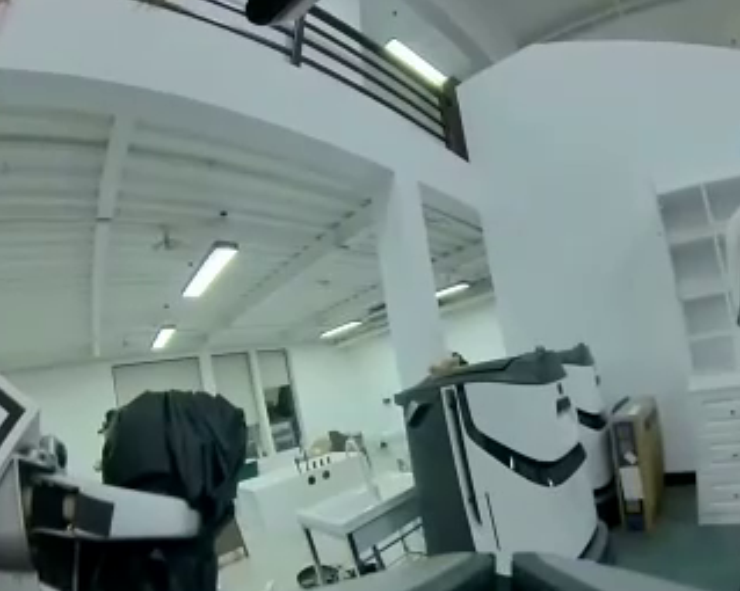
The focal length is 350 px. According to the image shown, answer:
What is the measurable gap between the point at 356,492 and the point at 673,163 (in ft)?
9.435

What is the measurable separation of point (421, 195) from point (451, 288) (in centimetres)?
292.9

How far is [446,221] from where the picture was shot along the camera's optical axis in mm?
3627

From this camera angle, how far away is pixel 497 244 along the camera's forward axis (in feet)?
8.963

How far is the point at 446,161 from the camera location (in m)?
2.786

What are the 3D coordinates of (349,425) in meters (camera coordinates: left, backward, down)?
(0.471, -6.372, 2.342)

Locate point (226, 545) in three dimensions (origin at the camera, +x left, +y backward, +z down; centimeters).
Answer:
(162.0, -306.8, 232.9)

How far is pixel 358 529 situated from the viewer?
141.5 cm

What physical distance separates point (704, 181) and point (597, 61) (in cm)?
143.9

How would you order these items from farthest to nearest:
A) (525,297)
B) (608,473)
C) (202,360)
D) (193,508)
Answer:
(202,360) → (525,297) → (608,473) → (193,508)

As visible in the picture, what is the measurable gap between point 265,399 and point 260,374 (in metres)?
0.455

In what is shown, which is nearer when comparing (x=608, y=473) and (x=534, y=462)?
(x=534, y=462)

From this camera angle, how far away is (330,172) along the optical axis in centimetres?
258.8

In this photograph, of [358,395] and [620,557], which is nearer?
[620,557]

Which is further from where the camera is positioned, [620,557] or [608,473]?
[608,473]

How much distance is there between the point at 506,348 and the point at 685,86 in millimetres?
2378

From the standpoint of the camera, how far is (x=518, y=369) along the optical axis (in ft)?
3.754

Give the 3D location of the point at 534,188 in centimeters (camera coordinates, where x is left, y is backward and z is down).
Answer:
(-119.1, -251.5, -87.1)

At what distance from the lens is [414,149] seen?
2.535 metres

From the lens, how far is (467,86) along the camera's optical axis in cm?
320.8

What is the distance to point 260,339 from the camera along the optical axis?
255.15 inches

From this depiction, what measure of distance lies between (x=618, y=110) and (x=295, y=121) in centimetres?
211.9

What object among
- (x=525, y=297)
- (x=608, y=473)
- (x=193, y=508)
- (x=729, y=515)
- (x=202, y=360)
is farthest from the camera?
(x=202, y=360)
